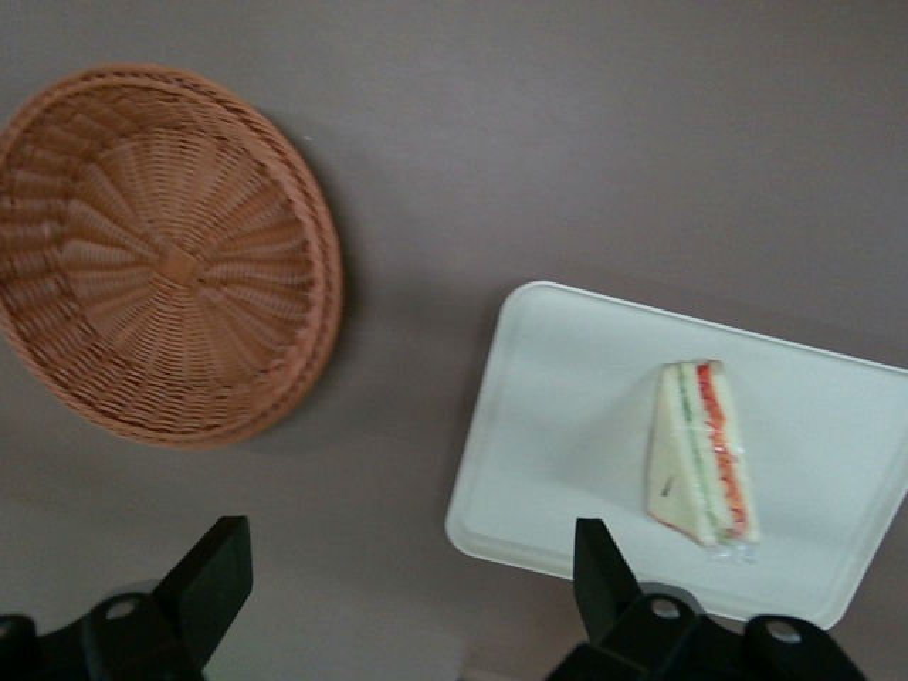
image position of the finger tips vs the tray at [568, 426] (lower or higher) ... lower
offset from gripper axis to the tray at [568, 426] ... 11.1 cm to the right, then 7.0 cm down
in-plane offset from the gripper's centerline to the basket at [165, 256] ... 23.1 cm to the left, then 7.9 cm up
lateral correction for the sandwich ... 19.7 cm to the right
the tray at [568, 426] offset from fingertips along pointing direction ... 31.4 cm
